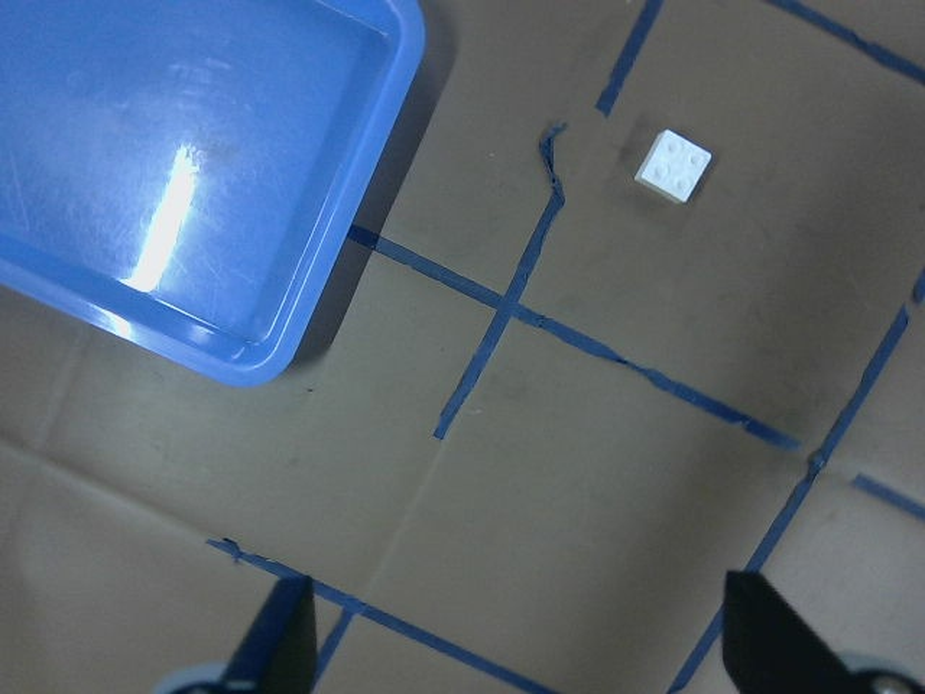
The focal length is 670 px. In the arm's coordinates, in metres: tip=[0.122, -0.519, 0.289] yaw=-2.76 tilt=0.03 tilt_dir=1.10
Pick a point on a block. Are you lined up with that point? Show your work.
Block: pixel (672, 166)
Going straight down, the gripper lands at: (493, 385)
Error right in the picture ≈ 0.109 m
Error up in the picture ≈ 0.137 m
Picture right, in the arm's axes = (cos(yaw), sin(yaw)) = (cos(-2.76), sin(-2.76)) = (-0.928, -0.372)
Picture up, in the arm's axes = (-sin(yaw), cos(yaw)) = (0.372, -0.928)
Move = error right * picture right + error up * picture up = 0.109 * (-0.928, -0.372) + 0.137 * (0.372, -0.928) = (-0.050, -0.168) m
Goal = tip + move = (0.122, -0.519) + (-0.050, -0.168) = (0.072, -0.687) m
Distance to move = sqrt((-0.050)^2 + (-0.168)^2) = 0.175 m
Lined up (within 0.02 m)? 0.175 >= 0.02, so no
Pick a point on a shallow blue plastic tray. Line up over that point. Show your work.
Shallow blue plastic tray: pixel (191, 143)
Going straight down, the gripper lands at: (493, 385)
Error right in the picture ≈ -0.192 m
Error up in the picture ≈ 0.160 m
Picture right, in the arm's axes = (cos(yaw), sin(yaw)) = (cos(-2.76), sin(-2.76)) = (-0.928, -0.372)
Picture up, in the arm's axes = (-sin(yaw), cos(yaw)) = (0.372, -0.928)
Move = error right * picture right + error up * picture up = -0.192 * (-0.928, -0.372) + 0.160 * (0.372, -0.928) = (0.238, -0.077) m
Goal = tip + move = (0.122, -0.519) + (0.238, -0.077) = (0.360, -0.596) m
Distance to move = sqrt(0.238^2 + (-0.077)^2) = 0.250 m
Lined up to begin with (within 0.02 m)? 0.250 >= 0.02, so no
